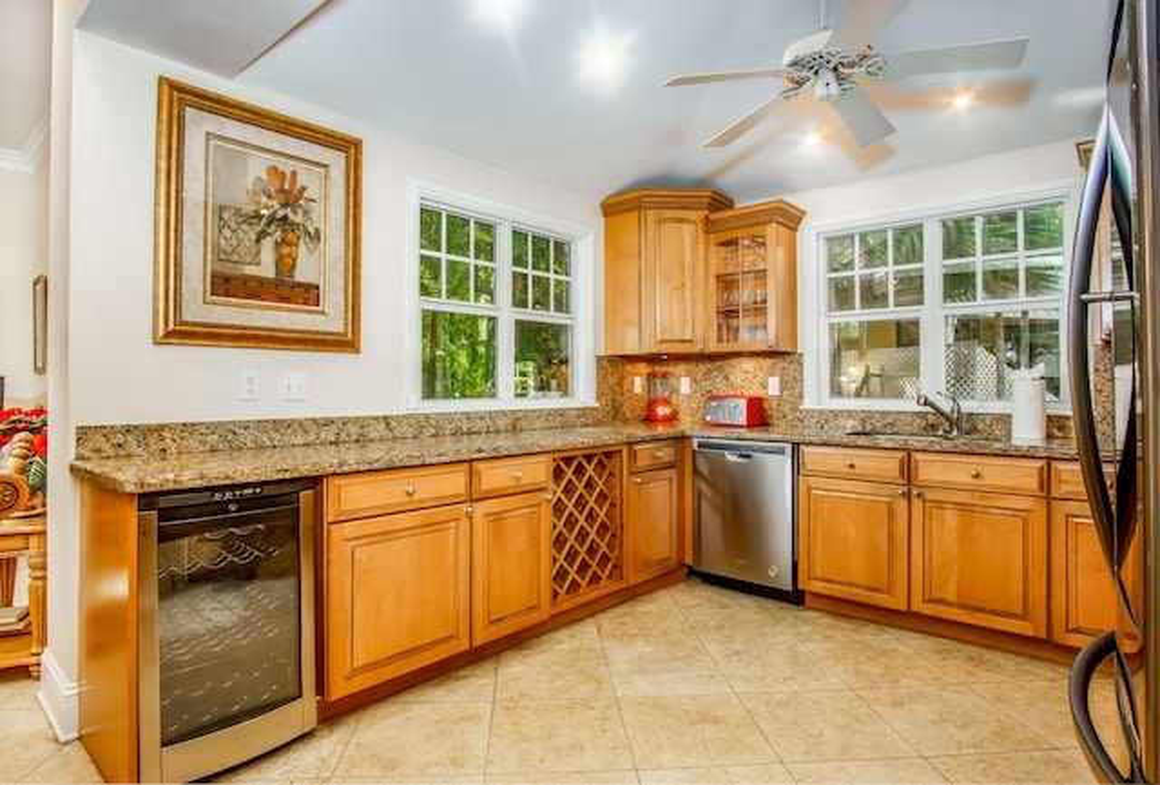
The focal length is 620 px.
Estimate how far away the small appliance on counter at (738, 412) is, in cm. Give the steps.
Edges: (704, 411), (765, 412)
Actual size ≈ 39.0 cm
Size in the image = √((765 − 704)² + (412 − 411)²) = 61 px
Distance = focal length × actual size / size in the image = 620 × 39.0 / 61 = 396.4 cm
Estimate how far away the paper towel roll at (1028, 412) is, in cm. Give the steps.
Edges: (1028, 377), (1028, 446)
Actual size ≈ 32.5 cm
Size in the image = 446 − 377 = 69 px
Distance = focal length × actual size / size in the image = 620 × 32.5 / 69 = 292.0 cm
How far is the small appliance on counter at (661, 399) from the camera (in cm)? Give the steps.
Edges: (661, 368), (661, 422)
Actual size ≈ 39.9 cm
Size in the image = 422 − 368 = 54 px
Distance = focal length × actual size / size in the image = 620 × 39.9 / 54 = 458.1 cm
